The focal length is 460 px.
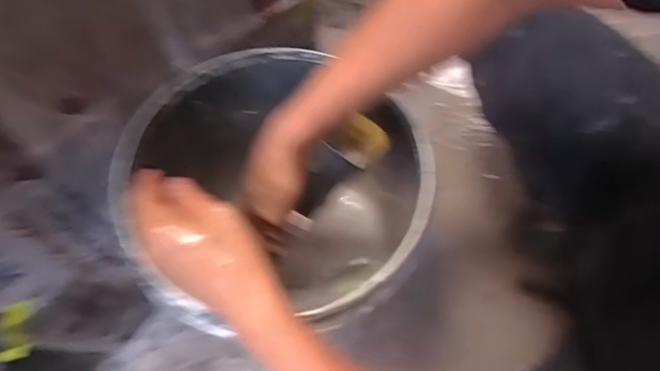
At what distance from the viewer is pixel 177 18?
1.554ft

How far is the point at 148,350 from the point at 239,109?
40.2cm

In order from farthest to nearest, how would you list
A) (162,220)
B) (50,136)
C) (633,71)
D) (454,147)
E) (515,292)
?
(454,147), (515,292), (633,71), (50,136), (162,220)

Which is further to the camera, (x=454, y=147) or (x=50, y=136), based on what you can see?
(x=454, y=147)

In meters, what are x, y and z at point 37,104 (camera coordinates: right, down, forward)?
(-0.246, -0.069, 0.384)

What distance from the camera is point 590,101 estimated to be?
1.727 ft

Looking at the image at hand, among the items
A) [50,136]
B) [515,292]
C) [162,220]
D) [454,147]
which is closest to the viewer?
[162,220]

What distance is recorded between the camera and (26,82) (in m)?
0.37

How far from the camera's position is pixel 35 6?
1.122 feet

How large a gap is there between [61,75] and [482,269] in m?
0.65

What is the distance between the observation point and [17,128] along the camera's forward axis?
0.38m

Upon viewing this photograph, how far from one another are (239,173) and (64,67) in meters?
0.27

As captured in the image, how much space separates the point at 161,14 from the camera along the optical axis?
452 millimetres

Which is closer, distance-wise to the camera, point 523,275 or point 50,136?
point 50,136

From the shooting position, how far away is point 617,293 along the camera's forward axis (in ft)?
1.44

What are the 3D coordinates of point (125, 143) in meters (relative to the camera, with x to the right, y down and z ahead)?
(-0.210, -0.043, 0.467)

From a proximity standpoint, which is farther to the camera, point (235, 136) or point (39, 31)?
point (235, 136)

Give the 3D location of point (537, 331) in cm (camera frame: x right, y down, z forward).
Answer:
(32.2, 22.6, 70.7)

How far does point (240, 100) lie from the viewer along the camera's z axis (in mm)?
565

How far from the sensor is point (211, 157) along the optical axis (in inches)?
22.72

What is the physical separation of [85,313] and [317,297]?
0.29 metres

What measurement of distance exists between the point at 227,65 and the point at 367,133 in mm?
180

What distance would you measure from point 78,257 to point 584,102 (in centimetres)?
60.2
